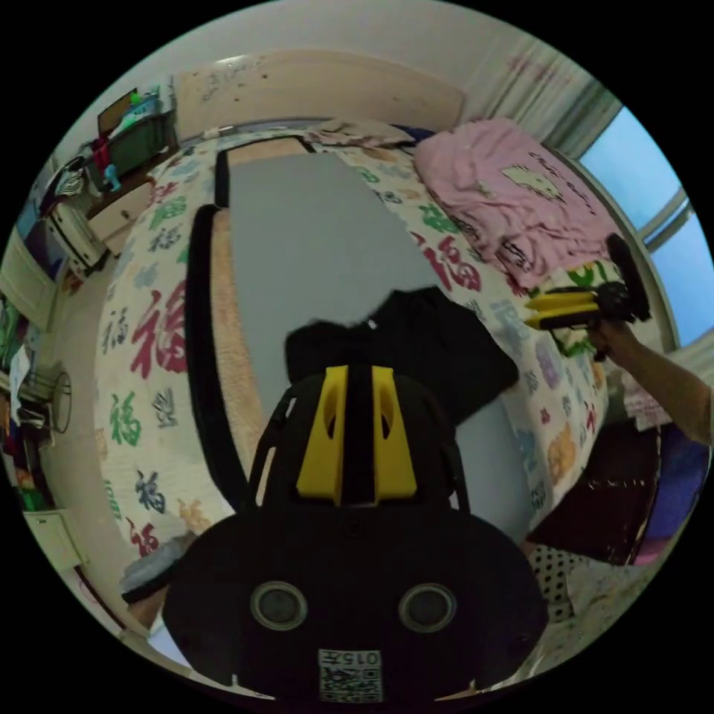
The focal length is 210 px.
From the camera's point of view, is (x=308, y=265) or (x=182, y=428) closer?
(x=182, y=428)

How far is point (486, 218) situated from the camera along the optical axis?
1.801ft

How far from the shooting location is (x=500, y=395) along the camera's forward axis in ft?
1.489

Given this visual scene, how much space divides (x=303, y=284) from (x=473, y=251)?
616mm

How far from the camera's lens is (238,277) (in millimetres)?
392

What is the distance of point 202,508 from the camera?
251 mm

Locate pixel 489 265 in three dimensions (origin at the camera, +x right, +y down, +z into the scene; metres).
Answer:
(0.473, -0.362, 0.625)

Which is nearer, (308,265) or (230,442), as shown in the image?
(230,442)

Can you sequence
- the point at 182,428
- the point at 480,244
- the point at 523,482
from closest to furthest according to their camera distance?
1. the point at 182,428
2. the point at 523,482
3. the point at 480,244

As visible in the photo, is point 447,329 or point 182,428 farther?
point 447,329

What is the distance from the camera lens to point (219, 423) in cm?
30.4

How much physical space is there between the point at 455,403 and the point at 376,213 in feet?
1.972

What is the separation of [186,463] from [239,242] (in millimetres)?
507

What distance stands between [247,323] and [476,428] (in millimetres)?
529

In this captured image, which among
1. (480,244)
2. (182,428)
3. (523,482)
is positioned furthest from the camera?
(480,244)

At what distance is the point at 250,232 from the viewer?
1.431ft

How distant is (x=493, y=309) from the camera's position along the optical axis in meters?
0.546

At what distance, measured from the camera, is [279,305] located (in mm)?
393

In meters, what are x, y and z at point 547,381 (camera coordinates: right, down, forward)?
(0.632, 0.056, 0.531)

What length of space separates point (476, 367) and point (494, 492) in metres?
0.306

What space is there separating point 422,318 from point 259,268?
1.258 ft

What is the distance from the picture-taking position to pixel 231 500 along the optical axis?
0.884ft

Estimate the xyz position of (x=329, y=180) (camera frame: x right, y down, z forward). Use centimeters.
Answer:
(-11.4, -67.6, 57.9)
